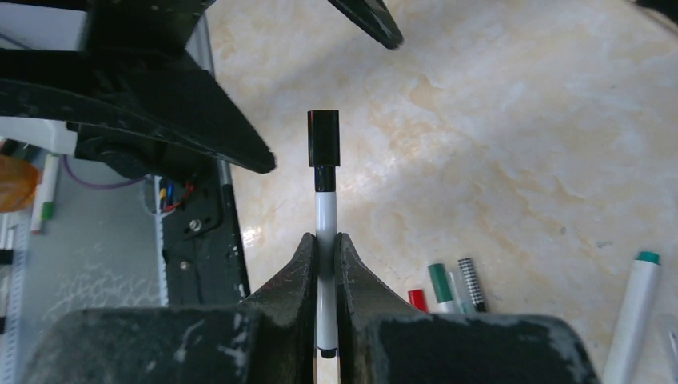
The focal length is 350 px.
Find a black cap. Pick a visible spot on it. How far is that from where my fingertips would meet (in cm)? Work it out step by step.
Where the fingertips would meet: at (329, 242), depth ≈ 14.9 cm
Black cap: at (323, 119), depth ≈ 14.0 cm
Forward = object depth - fingertip depth = 14.0 - 14.9 = -0.9 cm
Right of the fingertips ≈ -0.2 cm
Down from the fingertips ≈ -5.1 cm
Distance = √(forward² + right² + down²) = √((-0.9)² + (-0.2)² + (-5.1)²) = 5.2 cm
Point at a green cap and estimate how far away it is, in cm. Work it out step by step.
Location: (436, 268)
Edge pixels: (435, 264), (445, 301)
Span in pixels = √((445 - 435)² + (301 - 264)²) = 38 px
Real span ≈ 2.9 cm
Distance from the camera = focal length · real span / span in pixels = 350 · 2.9 / 38 = 26.7 cm
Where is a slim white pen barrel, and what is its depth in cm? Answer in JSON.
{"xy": [641, 287], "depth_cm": 22.1}
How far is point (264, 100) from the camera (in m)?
0.427
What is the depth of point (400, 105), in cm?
33.7
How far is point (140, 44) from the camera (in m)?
0.155
